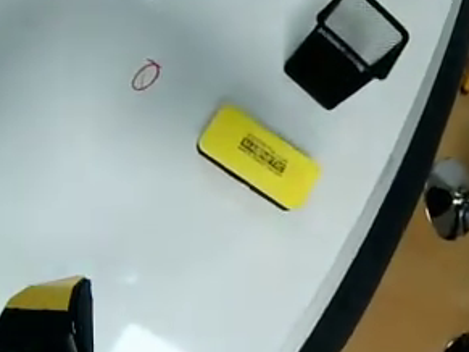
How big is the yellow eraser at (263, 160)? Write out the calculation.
True size ≈ 10.7 cm
Opposite edges: (210, 124), (308, 192)
Size in the image = √((308 - 210)² + (192 - 124)²) = 119 px
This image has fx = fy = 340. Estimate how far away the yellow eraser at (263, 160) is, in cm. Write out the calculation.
Depth = focal length × true size / size in the image = 340 × 10.7 / 119 = 30.6 cm
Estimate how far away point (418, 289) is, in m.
1.25
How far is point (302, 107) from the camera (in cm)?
35.9
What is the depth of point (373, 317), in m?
1.16
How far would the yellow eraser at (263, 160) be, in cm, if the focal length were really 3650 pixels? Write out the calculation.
Depth = focal length × true size / size in the image = 3650 × 10.7 / 119 = 328.2 cm
